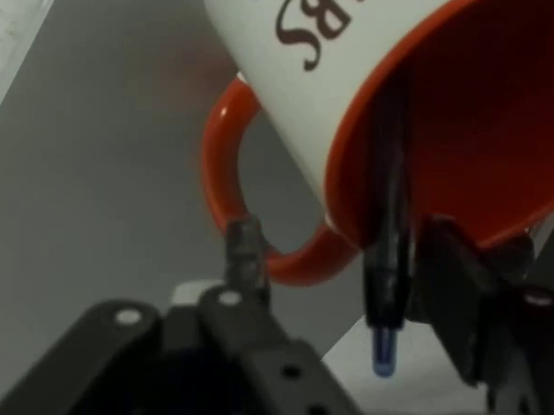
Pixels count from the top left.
Where in the image can you see the pen? (x=390, y=251)
How do the spot at (x=552, y=300) and the spot at (x=430, y=69) compare, which is closer to the camera? spot at (x=552, y=300)
What distance is the spot at (x=221, y=345) from the camera at, in cm? Digits only. 11.3
Estimate the camera's range to the mug seen at (x=397, y=30). I need it in cm. Digits only. 13.1
